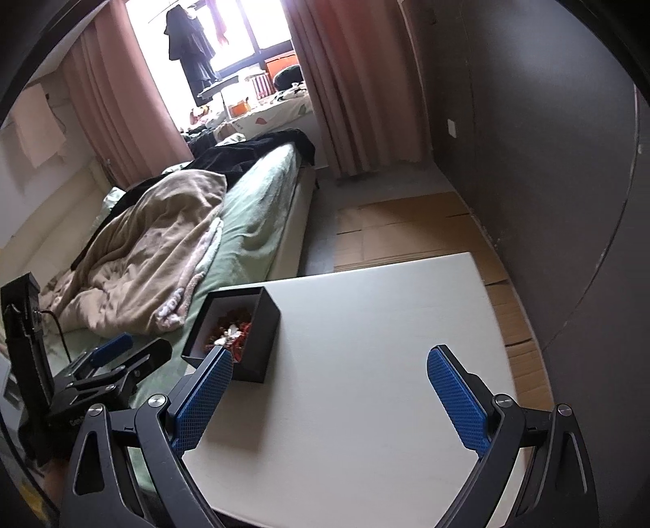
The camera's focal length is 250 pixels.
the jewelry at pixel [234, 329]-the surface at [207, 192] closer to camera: The jewelry at pixel [234, 329].
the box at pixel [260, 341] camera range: 30 cm.
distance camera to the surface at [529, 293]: 62 cm.
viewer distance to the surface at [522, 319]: 64 cm.
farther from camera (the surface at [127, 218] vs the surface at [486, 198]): The surface at [486, 198].
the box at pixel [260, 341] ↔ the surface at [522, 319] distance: 81 cm.
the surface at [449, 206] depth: 115 cm.
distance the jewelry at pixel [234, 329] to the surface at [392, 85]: 152 cm.
